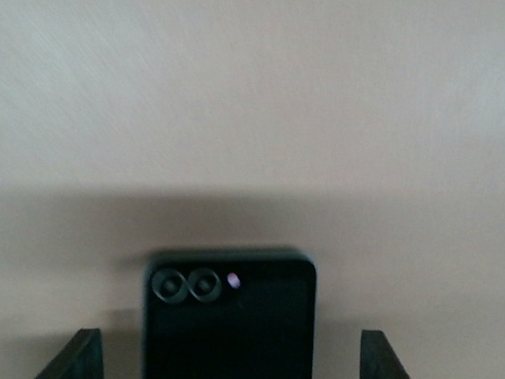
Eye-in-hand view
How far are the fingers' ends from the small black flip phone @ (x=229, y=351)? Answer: Approx. 0.013 metres
